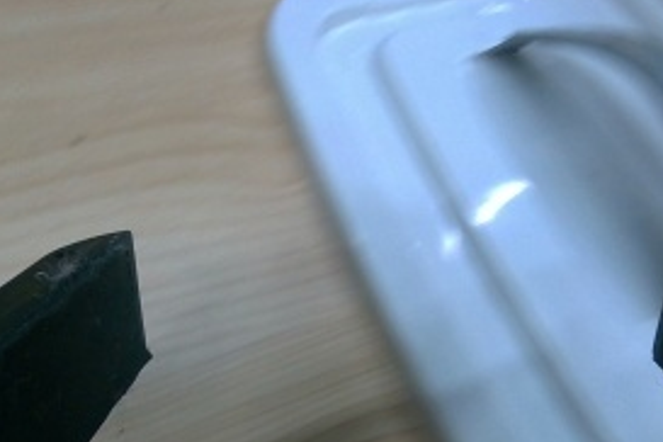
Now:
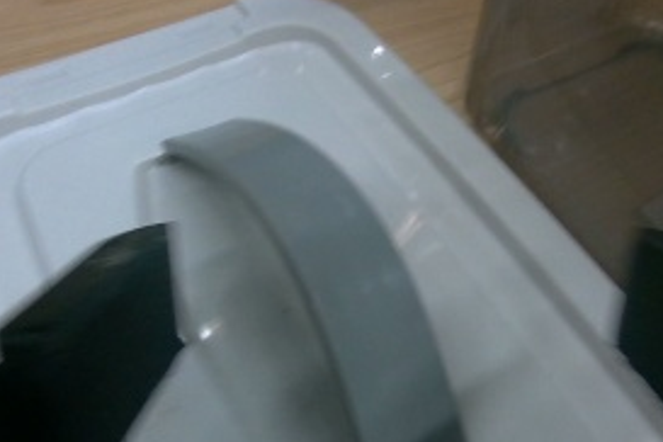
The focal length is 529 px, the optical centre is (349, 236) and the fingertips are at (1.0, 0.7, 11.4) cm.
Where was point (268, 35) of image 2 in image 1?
out of view
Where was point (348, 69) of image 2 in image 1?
[624, 6]
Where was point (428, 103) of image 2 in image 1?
out of view
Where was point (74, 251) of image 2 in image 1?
[425, 113]
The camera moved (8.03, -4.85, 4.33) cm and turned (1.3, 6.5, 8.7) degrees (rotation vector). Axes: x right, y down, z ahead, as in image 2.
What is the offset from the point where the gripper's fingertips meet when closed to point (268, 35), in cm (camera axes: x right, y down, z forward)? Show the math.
Match in image 1: out of view, so can't triangulate
Estimated depth ≈ 20.7 cm
Right of the camera = (x - centre x) * depth / focal length = (268 - 349) * 20.7 / 529 = -3.2 cm
Down from the camera = (y - centre y) * depth / focal length = (35 - 236) * 20.7 / 529 = -7.9 cm
Offset = (right, down, depth) - fingertips = (-3.2, -7.9, 20.7) - (1.0, 0.7, 11.4) = (-4.2, -8.6, 9.3) cm
Between the fingers? no
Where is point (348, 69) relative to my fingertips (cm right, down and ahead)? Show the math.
Match in image 1: (624, 6)
Lens distortion: small
Corrected for the turn = (624, 6) rotated by (-1.3, -6.5, -8.7) degrees = (516, -2)
Shift in x = 516 - 348 = 168 px
Pixels from centre = 516 - 349 = 167 px
Depth = (focal length * move right - pixels from centre * move ahead) / shift = (529 * 8.03 - 167 * 4.33) / 168 = (4247.87 - 723.11) / 168 = 3524.76 / 168 = 21.0 cm
Right of the camera = (x - centre x) * depth / focal length = (348 - 349) * 21.0 / 529 = 0.0 cm
Down from the camera = (y - centre y) * depth / focal length = (69 - 236) * 21.0 / 529 = -6.6 cm
Offset = (right, down, depth) - fingertips = (0.0, -6.6, 21.0) - (1.0, 0.7, 11.4) = (-1.0, -7.3, 9.6) cm
Between the fingers? no
